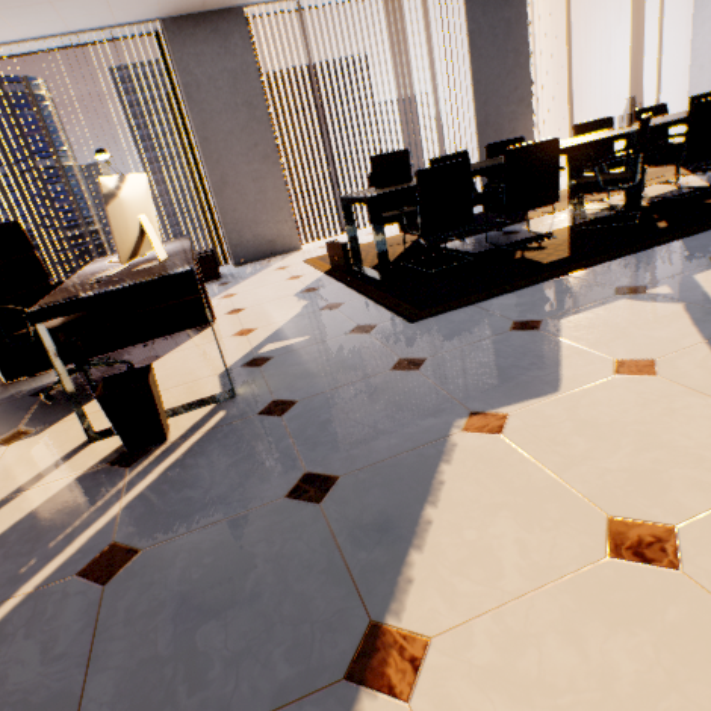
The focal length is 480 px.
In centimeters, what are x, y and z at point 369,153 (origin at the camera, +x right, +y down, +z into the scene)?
(175, -2610, 6302)

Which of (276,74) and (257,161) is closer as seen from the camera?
(257,161)

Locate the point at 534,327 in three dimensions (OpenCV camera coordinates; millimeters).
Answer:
(1015, -159, 2793)

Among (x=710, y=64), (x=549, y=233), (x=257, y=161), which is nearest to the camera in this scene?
(x=549, y=233)

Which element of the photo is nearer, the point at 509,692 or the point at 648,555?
the point at 509,692

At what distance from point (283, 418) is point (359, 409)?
382 millimetres

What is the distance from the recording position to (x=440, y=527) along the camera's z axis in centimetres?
151

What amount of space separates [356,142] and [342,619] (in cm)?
6684

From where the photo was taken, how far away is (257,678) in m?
1.17

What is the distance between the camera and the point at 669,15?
8254mm

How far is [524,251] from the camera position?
14.2ft

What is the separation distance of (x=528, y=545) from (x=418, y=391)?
41.8 inches

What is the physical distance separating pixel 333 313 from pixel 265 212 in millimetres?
3519

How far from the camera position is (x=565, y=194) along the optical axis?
6683mm

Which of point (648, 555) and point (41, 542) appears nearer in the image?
point (648, 555)

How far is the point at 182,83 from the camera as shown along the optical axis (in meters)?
5.94

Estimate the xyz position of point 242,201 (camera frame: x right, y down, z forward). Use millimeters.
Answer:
(-1549, -2094, 6585)

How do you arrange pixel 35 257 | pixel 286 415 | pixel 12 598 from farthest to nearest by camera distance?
pixel 35 257 > pixel 286 415 > pixel 12 598

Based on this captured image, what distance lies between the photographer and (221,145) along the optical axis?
248 inches

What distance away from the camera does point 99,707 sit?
1.17m

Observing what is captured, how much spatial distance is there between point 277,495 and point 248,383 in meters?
1.16

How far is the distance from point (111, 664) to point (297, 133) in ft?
213

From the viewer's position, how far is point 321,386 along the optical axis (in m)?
2.63
